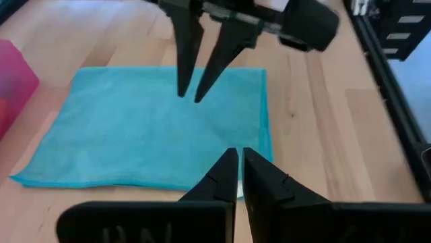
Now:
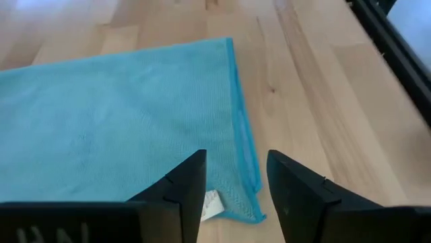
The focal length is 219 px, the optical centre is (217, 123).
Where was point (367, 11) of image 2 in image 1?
[378, 63]
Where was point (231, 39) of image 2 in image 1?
[265, 70]
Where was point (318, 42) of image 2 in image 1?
[334, 83]
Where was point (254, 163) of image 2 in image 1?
hidden
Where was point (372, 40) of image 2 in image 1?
[378, 87]
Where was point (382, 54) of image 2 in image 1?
[384, 100]
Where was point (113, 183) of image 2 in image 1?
[167, 164]
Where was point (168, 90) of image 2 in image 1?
[212, 103]
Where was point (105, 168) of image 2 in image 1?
[162, 152]
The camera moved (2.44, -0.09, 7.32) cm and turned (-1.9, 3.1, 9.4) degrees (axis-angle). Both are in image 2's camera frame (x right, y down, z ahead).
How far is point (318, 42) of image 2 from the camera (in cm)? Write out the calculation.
Same point in image 1: (334, 83)
Lens distortion: small
With the camera's turn undone = (334, 83) rotated by (1.9, -3.1, -9.4) degrees = (312, 59)
Shift in y = 59 - 42 = 17 px
Pixels from centre = 59 - 123 = -64 px
Depth = (focal length * move down - pixels from centre * move ahead) / shift = (219 * (-0.09) - (-64) * 7.32) / 17 = (-19.71 - (-468.48)) / 17 = 448.77 / 17 = 26.4 cm
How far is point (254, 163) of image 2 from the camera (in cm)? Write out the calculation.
Same point in image 1: hidden, so can't triangulate
Depth: about 18.7 cm
